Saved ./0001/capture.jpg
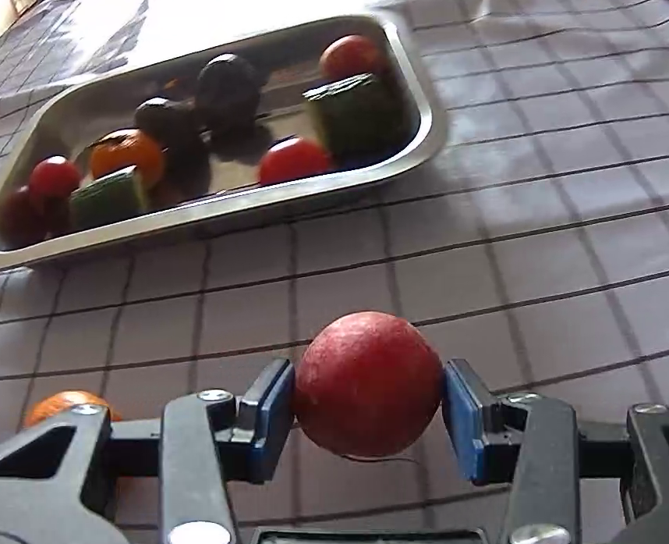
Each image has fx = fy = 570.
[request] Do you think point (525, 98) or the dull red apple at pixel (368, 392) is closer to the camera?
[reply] That's the dull red apple at pixel (368, 392).
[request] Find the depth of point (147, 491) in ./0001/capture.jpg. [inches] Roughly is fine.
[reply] 7 inches, roughly.
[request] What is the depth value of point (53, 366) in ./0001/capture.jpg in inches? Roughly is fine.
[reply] Approximately 9 inches.
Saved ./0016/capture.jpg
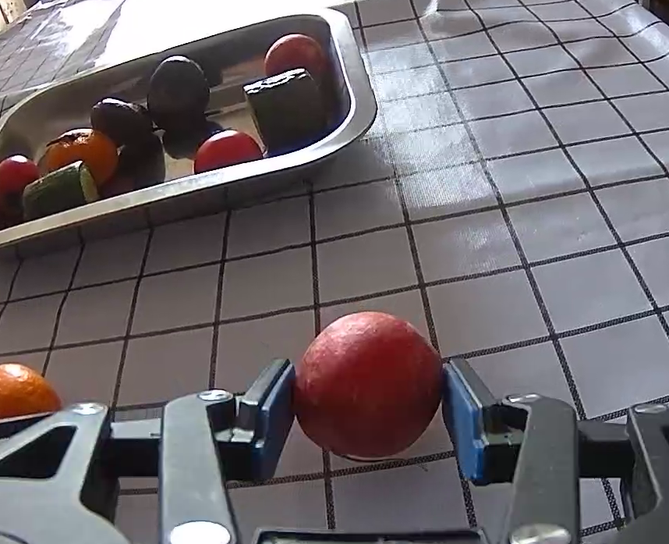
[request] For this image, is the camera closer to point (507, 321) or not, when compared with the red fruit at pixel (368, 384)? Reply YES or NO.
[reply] NO
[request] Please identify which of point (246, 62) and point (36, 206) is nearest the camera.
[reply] Point (36, 206), it seems.
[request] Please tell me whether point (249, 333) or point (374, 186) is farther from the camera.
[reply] Point (374, 186) lies farther out.
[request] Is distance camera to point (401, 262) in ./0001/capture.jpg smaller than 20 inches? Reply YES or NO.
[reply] YES
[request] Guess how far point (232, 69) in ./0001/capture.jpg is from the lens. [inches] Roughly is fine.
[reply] 13 inches from the camera.
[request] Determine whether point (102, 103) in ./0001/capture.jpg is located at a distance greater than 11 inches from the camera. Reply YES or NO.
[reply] YES
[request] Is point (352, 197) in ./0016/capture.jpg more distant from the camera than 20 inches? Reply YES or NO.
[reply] NO
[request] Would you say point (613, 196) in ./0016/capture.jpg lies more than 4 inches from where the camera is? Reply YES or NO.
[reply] YES
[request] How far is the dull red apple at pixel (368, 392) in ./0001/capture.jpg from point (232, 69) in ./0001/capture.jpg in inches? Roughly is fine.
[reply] My estimate is 10 inches.
